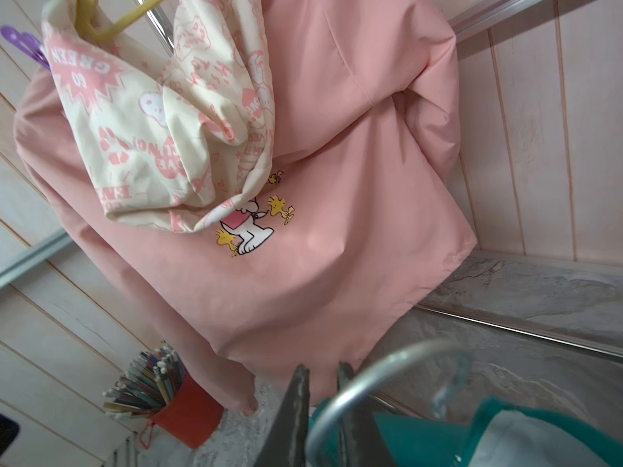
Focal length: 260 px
Pointing the fingers straight at the purple clothespin calls for a shift of 26.8 cm left and 11.9 cm up.
Measured at the fingertips, my distance to the pink jacket is 22.7 cm.
Only counting the approach direction, the purple clothespin is forward of the fingertip plane by 21.4 cm.
